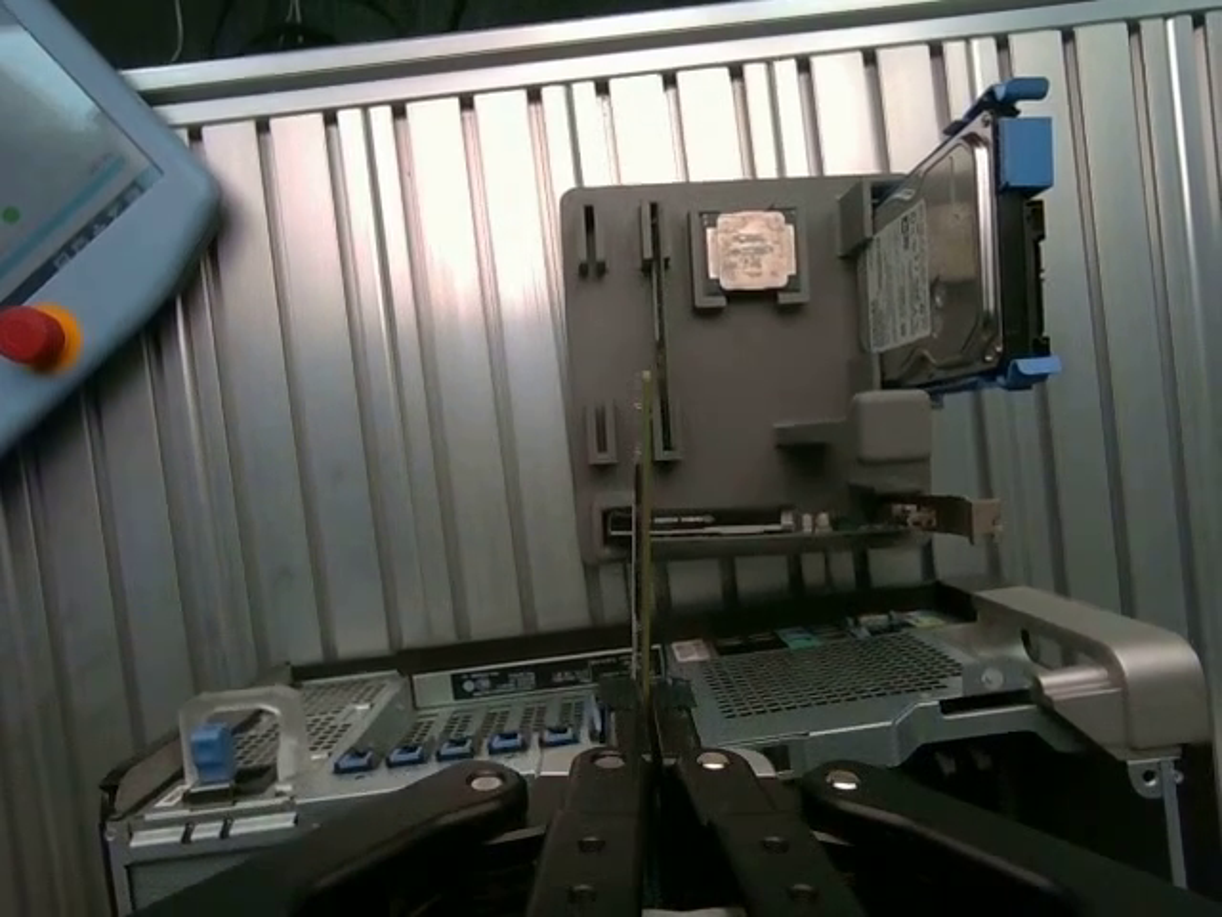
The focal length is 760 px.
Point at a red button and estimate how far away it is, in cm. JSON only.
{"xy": [31, 335], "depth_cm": 37.8}
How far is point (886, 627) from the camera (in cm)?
40.3
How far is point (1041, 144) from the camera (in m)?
0.283
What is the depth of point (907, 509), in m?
0.379
